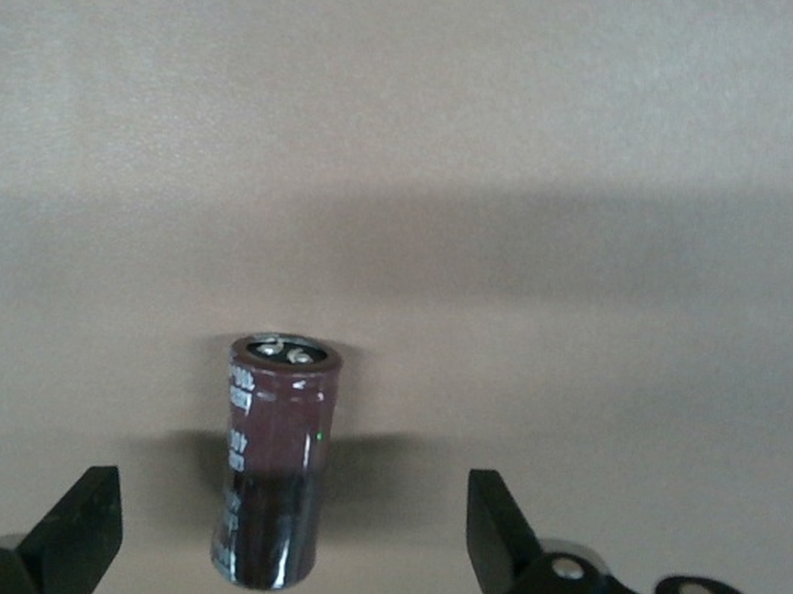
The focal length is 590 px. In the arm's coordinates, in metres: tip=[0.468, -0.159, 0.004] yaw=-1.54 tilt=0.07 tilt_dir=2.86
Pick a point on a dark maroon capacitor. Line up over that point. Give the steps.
Dark maroon capacitor: at (284, 375)
Going straight down, the gripper lands at: (293, 501)
Gap right in the picture ≈ 0.000 m
Gap up in the picture ≈ 0.042 m
Picture right, in the arm's axes = (cos(yaw), sin(yaw)) = (cos(-1.54), sin(-1.54)) = (0.031, -1.000)
Picture up, in the arm's axes = (-sin(yaw), cos(yaw)) = (1.000, 0.031)
Move = gap right * picture right + gap up * picture up = 0.000 * (0.031, -1.000) + 0.042 * (1.000, 0.031) = (0.042, 0.001) m
New position = tip + move = (0.468, -0.159) + (0.042, 0.001) = (0.510, -0.158) m
Length of the move = sqrt(0.042^2 + 0.001^2) = 0.042 m
Already lined up (within 0.02 m)? 0.042 >= 0.02, so no
